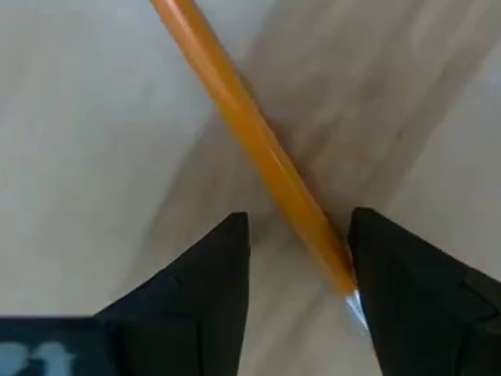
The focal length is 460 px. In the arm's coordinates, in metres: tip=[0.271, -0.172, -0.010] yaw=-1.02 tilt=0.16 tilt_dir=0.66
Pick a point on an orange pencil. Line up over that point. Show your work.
Orange pencil: pixel (213, 93)
Where the gripper would land: (306, 232)
Offset right in the picture ≈ -0.022 m
Offset up in the picture ≈ 0.033 m
Picture right, in the arm's axes = (cos(yaw), sin(yaw)) = (cos(-1.02), sin(-1.02)) = (0.523, -0.852)
Picture up, in the arm's axes = (-sin(yaw), cos(yaw)) = (0.852, 0.523)
Move = offset right × picture right + offset up × picture up = -0.022 × (0.523, -0.852) + 0.033 × (0.852, 0.523) = (0.017, 0.036) m
Target = tip + move = (0.271, -0.172) + (0.017, 0.036) = (0.288, -0.136) m
Distance to move = √(0.017² + 0.036²) = 0.040 m
Already lined up (within 0.02 m)? 0.040 ≥ 0.02, so no
